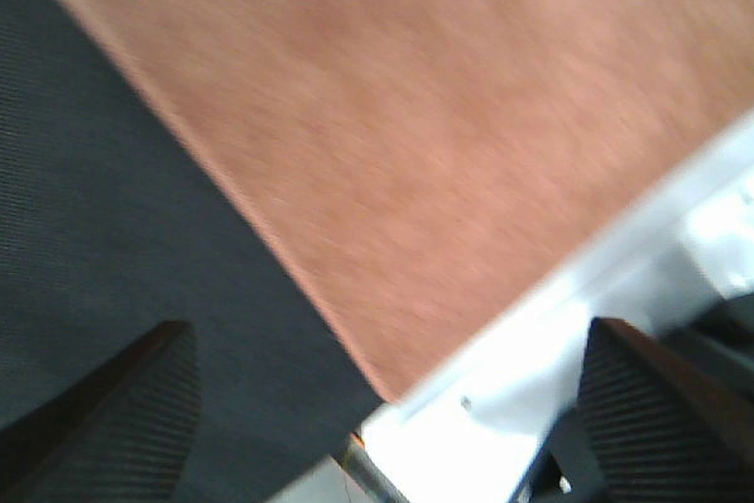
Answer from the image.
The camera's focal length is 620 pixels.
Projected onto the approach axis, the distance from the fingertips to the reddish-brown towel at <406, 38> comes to 14.3 cm.
